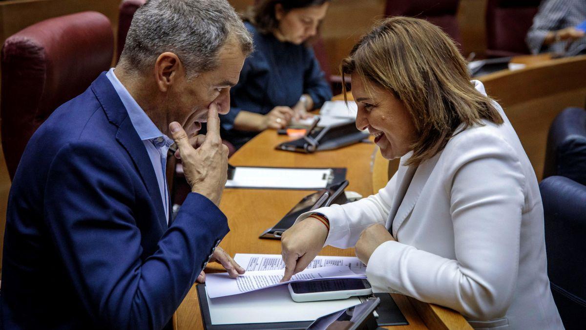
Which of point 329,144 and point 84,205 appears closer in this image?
point 84,205

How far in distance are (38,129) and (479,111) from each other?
852 millimetres

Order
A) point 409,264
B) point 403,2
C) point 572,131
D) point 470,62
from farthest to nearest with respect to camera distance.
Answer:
point 403,2
point 470,62
point 572,131
point 409,264

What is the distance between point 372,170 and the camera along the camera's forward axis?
2057mm

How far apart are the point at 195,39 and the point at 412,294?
0.65 meters

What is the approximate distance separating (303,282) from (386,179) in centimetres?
73

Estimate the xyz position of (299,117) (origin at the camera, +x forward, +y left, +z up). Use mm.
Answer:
(2828, -31, 237)

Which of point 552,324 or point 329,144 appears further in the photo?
point 329,144

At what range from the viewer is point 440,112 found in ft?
3.72

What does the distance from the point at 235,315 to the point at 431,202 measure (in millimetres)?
456

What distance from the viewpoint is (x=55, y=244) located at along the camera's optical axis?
95cm

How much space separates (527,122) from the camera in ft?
11.3

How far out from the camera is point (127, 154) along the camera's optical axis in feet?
3.43

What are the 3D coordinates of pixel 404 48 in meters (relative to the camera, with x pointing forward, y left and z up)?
(1.17, -0.23, 0.24)

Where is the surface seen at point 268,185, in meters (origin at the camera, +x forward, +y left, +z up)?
(1.98, 0.09, -0.07)

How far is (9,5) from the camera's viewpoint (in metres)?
2.60

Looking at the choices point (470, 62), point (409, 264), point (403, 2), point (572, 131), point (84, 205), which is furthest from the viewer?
point (403, 2)

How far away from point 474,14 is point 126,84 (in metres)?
6.00

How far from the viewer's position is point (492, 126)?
1113mm

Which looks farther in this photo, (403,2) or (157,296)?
(403,2)

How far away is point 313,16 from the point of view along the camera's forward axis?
2.85 metres

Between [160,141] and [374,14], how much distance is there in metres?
4.64

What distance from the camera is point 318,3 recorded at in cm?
283
